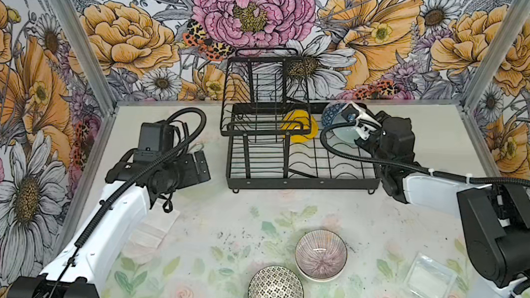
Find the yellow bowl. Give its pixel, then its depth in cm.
(300, 121), 82.4 cm
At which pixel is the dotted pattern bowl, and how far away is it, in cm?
(276, 294), 84.5 cm
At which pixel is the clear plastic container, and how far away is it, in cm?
(428, 281), 87.4 cm
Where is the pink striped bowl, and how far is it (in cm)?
(320, 255), 87.6 cm
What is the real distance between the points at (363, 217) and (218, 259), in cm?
38.2
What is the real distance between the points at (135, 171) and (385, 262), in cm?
62.2
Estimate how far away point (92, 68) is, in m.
1.135
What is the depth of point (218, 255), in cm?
91.3
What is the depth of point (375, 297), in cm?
85.3
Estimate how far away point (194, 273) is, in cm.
89.2
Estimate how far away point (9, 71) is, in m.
0.807
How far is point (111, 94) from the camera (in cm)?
124.3
